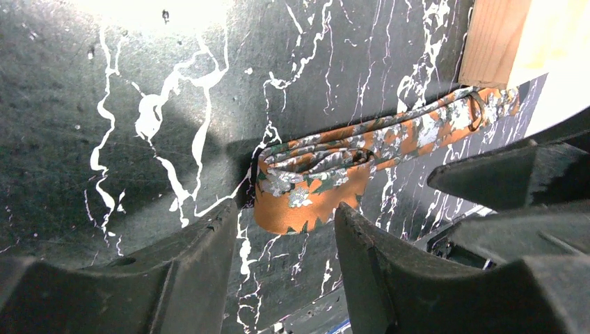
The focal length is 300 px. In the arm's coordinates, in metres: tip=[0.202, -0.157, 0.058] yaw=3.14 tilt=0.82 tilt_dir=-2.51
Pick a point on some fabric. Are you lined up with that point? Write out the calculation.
Fabric: pixel (316, 168)
Going straight down, the gripper lands at: (255, 187)
Offset right in the image ≈ 0.038 m
Offset up in the image ≈ 0.004 m
Image right, in the arm's axes = (cos(yaw), sin(yaw)) = (cos(3.14), sin(3.14)) = (-1.000, 0.002)
Image up, in the arm's axes = (-sin(yaw), cos(yaw)) = (-0.002, -1.000)
Move = offset right × image right + offset up × image up = 0.038 × (-1.000, 0.002) + 0.004 × (-0.002, -1.000) = (-0.038, -0.004) m
New position = tip + move = (0.202, -0.157) + (-0.038, -0.004) = (0.164, -0.161) m
Distance to move = √((-0.038)² + (-0.004)²) = 0.038 m
Lined up (within 0.02 m)? 0.038 ≥ 0.02, so no
